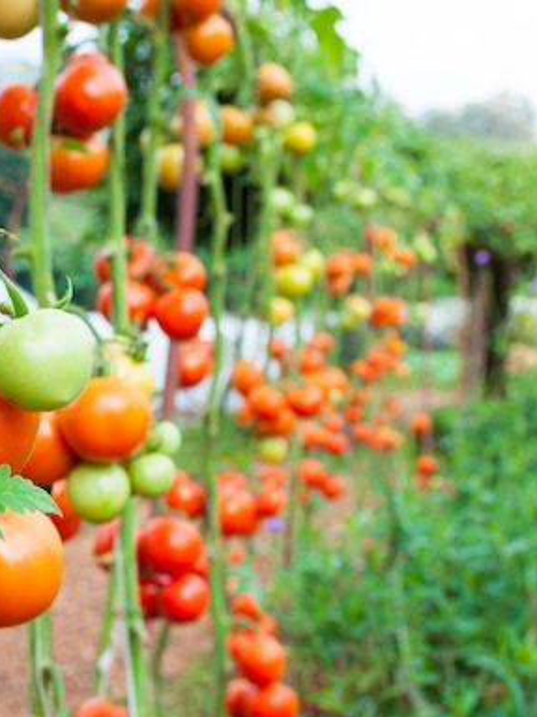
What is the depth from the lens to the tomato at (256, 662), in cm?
120.9
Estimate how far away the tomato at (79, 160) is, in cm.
93.1
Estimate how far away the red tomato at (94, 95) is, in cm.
83.5
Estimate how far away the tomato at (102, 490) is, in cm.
75.2
